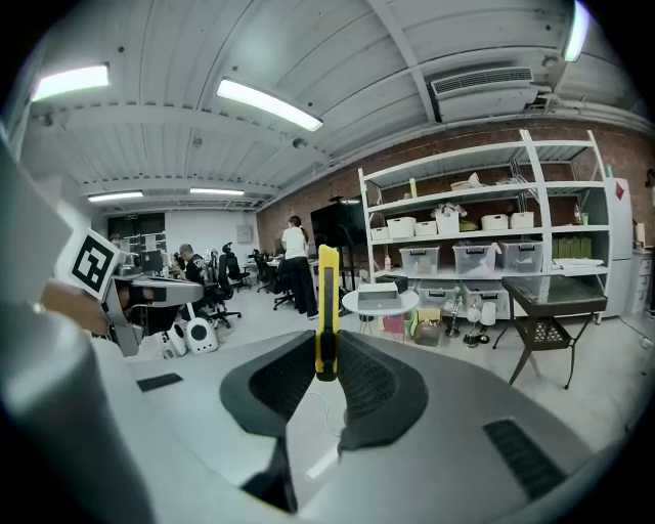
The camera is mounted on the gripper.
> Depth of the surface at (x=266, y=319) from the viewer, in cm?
Approx. 229 cm
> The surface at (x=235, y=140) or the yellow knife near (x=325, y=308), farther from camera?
The surface at (x=235, y=140)
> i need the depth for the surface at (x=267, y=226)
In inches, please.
Approx. 197 in
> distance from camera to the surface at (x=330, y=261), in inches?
Approx. 4 in
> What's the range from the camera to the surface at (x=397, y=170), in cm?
Approx. 160 cm
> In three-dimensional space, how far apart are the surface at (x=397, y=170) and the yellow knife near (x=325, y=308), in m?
Approx. 2.03 m
